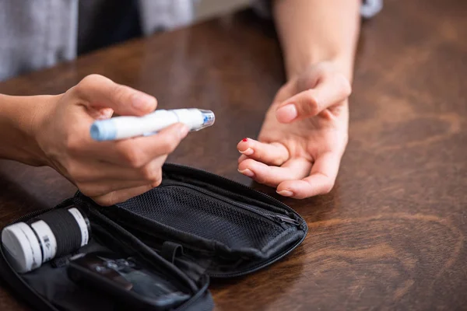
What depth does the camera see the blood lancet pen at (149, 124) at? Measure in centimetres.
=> About 57.0 centimetres
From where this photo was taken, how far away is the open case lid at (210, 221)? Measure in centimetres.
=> About 61.9 centimetres
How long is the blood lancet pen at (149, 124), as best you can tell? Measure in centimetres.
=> About 8.3 centimetres
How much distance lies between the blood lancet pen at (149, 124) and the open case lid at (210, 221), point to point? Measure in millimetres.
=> About 93 millimetres
